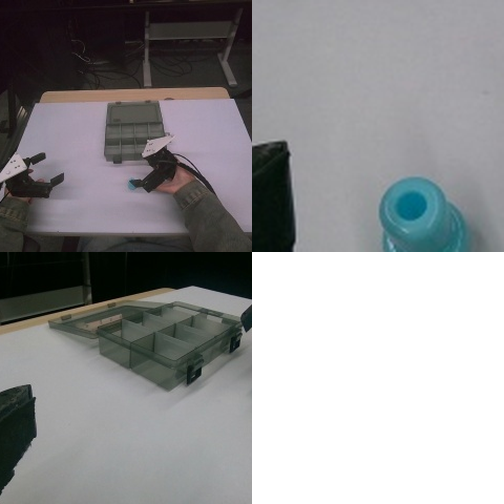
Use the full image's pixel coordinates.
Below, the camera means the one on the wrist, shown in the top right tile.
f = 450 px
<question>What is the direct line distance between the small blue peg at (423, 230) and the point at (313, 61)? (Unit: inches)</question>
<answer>Roughly 4.4in</answer>
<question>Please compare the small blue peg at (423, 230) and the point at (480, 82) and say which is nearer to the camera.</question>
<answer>The small blue peg at (423, 230)</answer>
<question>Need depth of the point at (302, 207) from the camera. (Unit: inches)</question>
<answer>Roughly 6.6in</answer>
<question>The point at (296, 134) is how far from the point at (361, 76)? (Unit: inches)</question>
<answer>Roughly 1.4in</answer>
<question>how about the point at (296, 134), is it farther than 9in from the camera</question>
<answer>No</answer>
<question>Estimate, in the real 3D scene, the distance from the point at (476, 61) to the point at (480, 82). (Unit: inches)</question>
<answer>Roughly 0.4in</answer>
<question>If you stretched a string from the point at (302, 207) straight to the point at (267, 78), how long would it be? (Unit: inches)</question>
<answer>Roughly 2.5in</answer>
